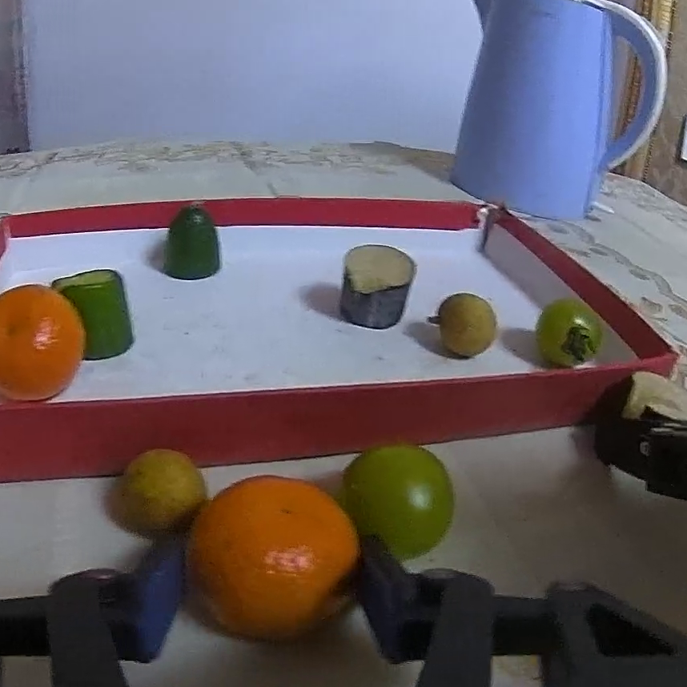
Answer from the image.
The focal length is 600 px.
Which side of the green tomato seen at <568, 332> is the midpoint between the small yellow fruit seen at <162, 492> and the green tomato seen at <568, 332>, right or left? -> left
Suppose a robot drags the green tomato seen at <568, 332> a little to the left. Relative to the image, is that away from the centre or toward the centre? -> toward the centre
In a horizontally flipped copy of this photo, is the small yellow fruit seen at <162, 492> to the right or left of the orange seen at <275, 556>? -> right
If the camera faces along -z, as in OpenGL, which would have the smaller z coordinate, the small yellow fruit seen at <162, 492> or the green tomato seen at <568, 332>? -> the green tomato
